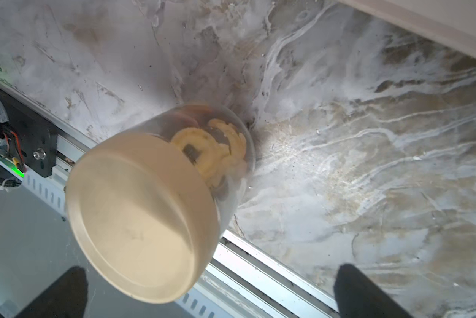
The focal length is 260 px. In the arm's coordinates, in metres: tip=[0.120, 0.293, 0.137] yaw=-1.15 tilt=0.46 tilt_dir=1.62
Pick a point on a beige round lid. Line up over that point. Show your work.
Beige round lid: pixel (142, 213)
Where the gripper would land: (279, 158)
Error right in the picture ≈ -0.041 m
Error up in the picture ≈ 0.009 m, after correcting for the viewing angle (in raw pixels, the point is below the landing spot)
Picture right, in the arm's axes = (cos(yaw), sin(yaw)) = (cos(-1.15), sin(-1.15)) = (0.408, -0.913)
Picture up, in the arm's axes = (-sin(yaw), cos(yaw)) = (0.913, 0.408)
Move = error right × picture right + error up × picture up = -0.041 × (0.408, -0.913) + 0.009 × (0.913, 0.408) = (-0.009, 0.041) m
Goal = tip + move = (0.120, 0.293) + (-0.009, 0.041) = (0.111, 0.334) m
Length of the move = √((-0.009)² + 0.041²) = 0.042 m
Lined up already (within 0.02 m)? 0.042 ≥ 0.02, so no
